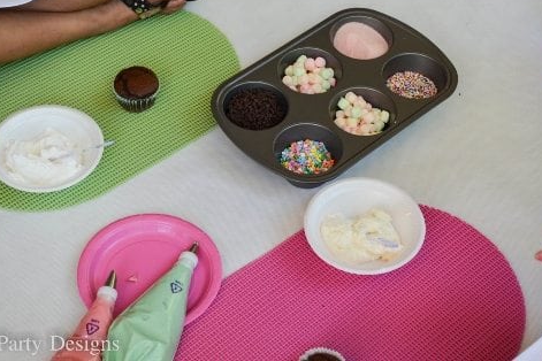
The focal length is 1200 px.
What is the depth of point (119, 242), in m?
1.495
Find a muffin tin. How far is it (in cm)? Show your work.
Location: (325, 105)
Edges: (226, 135), (442, 52)
Size in the image = √((442 - 226)² + (135 - 52)²) = 231 px
Actual size ≈ 30.7 cm
Distance from the camera = focal length × actual size / size in the image = 1200 × 30.7 / 231 = 159.5 cm
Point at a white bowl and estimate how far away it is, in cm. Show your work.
Location: (359, 205)
Edges: (306, 210), (424, 230)
Size in the image = √((424 - 306)² + (230 - 210)²) = 120 px
Actual size ≈ 14.9 cm
Distance from the camera = focal length × actual size / size in the image = 1200 × 14.9 / 120 = 149.0 cm
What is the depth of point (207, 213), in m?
1.532
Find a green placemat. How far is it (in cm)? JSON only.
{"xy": [92, 94], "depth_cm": 164.9}
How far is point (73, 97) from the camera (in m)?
1.646
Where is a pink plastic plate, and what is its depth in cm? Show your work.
Location: (149, 260)
Edges: (79, 258), (221, 262)
Size in the image = √((221 - 79)² + (262 - 258)²) = 142 px
Actual size ≈ 17.4 cm
Distance from the camera = focal length × actual size / size in the image = 1200 × 17.4 / 142 = 147.0 cm
